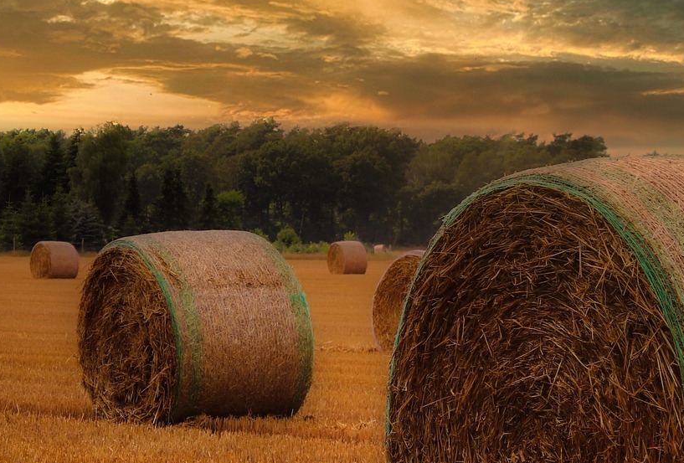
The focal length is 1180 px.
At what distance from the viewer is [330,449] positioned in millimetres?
10202

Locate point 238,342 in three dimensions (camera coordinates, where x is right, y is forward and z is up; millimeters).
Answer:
(-1048, 11826, -1118)

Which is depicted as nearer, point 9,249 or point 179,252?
point 179,252

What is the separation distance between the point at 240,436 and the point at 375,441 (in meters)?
1.24

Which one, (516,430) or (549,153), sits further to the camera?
(549,153)

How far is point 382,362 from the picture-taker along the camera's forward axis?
707 inches

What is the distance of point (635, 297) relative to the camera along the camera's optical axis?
4960 millimetres

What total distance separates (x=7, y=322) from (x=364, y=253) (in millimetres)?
25627

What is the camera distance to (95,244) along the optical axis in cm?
7758

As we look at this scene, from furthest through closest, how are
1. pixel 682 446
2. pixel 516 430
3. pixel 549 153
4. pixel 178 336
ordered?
1. pixel 549 153
2. pixel 178 336
3. pixel 516 430
4. pixel 682 446

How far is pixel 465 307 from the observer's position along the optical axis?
19.8 ft

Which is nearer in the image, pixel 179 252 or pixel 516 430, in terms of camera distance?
pixel 516 430

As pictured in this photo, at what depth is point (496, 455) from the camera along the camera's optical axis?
19.0 ft

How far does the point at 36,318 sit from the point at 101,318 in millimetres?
13461

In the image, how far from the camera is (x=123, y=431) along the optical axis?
1102 cm

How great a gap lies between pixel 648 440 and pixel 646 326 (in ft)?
1.54

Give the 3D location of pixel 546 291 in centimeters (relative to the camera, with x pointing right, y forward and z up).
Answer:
(95, 559, -28)

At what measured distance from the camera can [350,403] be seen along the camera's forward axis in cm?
1319

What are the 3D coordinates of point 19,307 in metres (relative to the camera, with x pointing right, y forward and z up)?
(-7.99, 28.85, -1.89)

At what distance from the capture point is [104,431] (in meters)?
10.9

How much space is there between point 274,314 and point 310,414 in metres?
1.20

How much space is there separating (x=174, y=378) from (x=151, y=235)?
6.34 ft

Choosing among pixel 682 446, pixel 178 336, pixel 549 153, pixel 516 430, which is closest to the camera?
pixel 682 446
